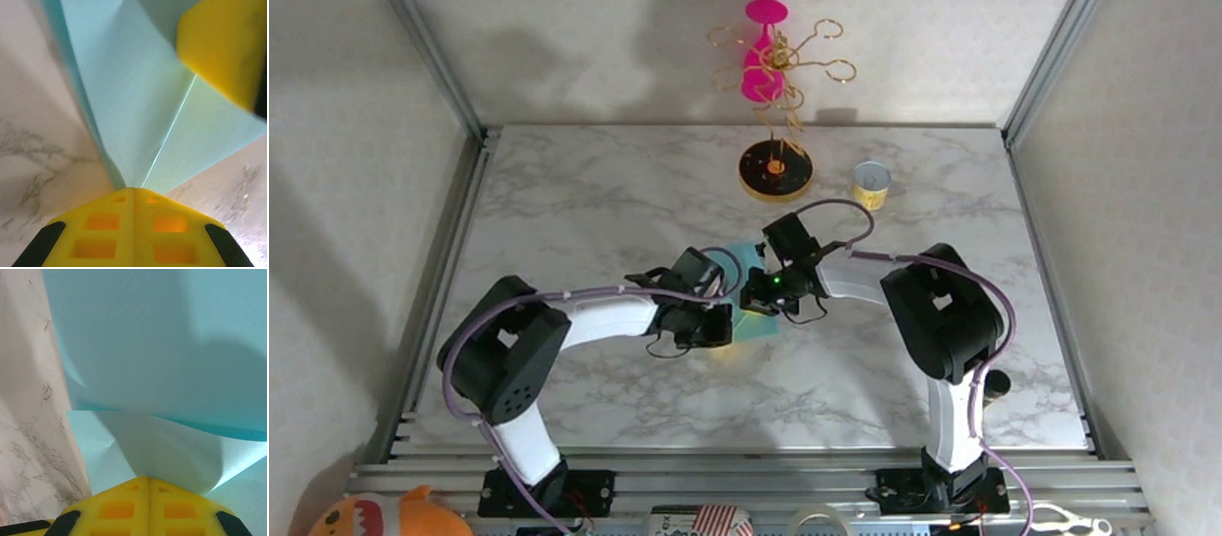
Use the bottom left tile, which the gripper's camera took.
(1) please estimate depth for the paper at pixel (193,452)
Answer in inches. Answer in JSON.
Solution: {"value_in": 2.9}
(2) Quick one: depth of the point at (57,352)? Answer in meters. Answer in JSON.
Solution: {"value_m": 0.112}
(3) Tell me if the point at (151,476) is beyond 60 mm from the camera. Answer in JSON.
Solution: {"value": true}
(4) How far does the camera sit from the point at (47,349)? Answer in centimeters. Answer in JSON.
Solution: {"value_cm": 11.7}
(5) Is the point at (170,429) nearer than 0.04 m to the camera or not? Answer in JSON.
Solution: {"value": false}
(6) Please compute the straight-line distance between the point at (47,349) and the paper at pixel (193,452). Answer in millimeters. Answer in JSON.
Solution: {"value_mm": 90}
